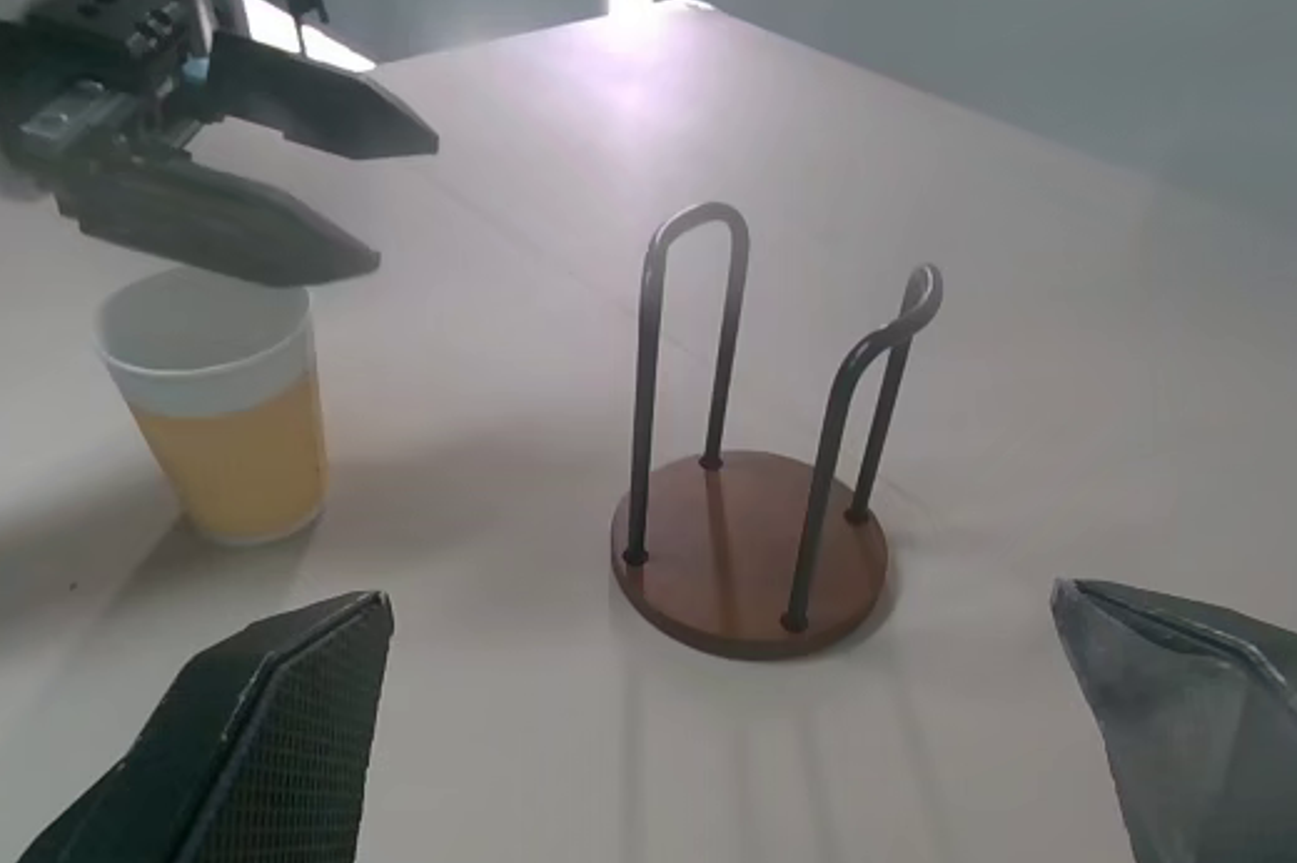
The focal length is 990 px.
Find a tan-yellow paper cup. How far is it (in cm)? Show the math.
Position in the image: (225, 462)
Opposite edges: (136, 415), (317, 396)
Size in pixels = sqrt((317 - 136)**2 + (415 - 396)**2) = 182 px
Real size ~ 6.0 cm
Depth = focal length * real size / size in pixels = 990 * 6.0 / 182 = 32.6 cm
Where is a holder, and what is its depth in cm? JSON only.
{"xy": [717, 587], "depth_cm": 35.9}
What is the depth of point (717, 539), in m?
0.38
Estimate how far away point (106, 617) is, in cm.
35.4
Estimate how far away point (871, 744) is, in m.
0.32
